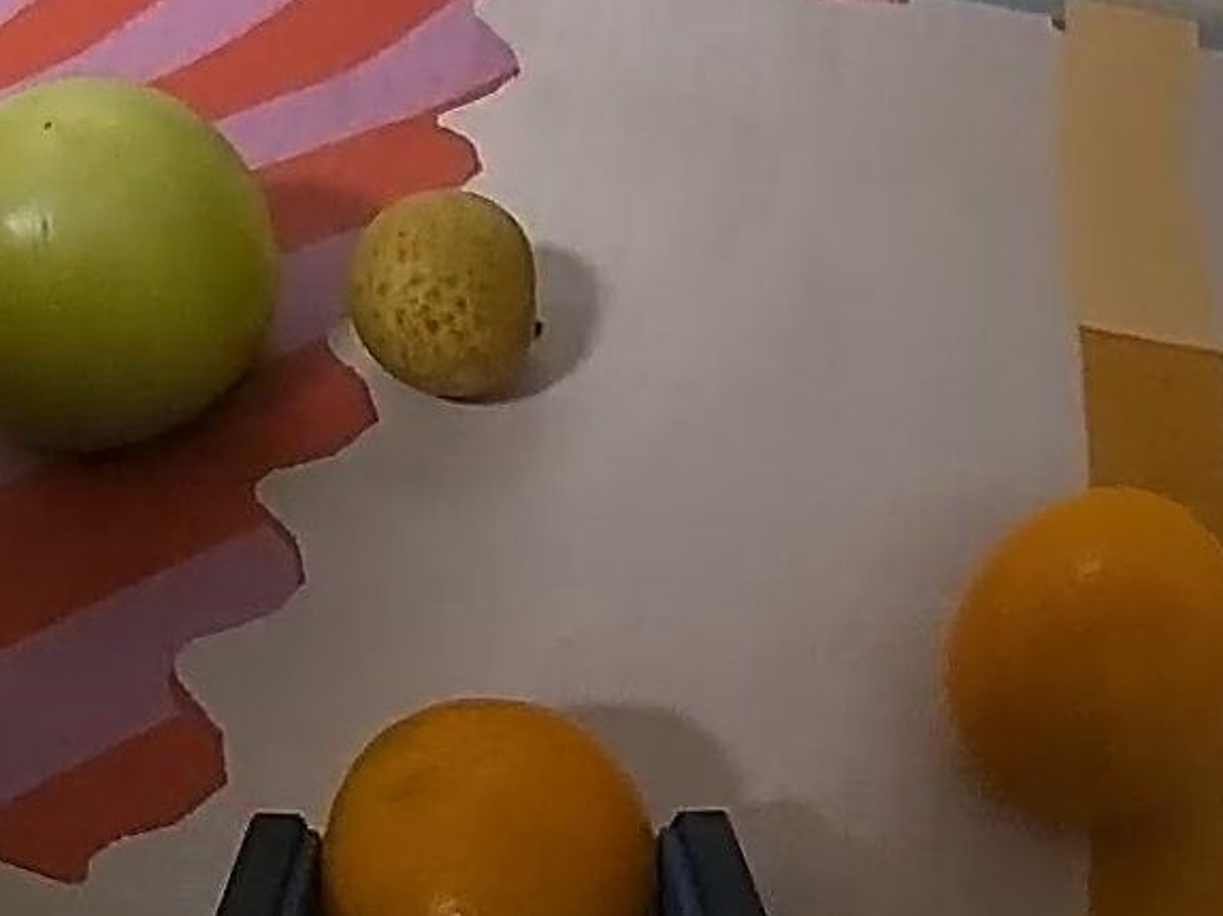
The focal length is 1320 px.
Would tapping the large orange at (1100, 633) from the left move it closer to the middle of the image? no
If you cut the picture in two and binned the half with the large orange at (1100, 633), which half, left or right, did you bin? right
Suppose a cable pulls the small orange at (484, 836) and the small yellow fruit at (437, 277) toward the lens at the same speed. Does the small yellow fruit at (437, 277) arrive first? no
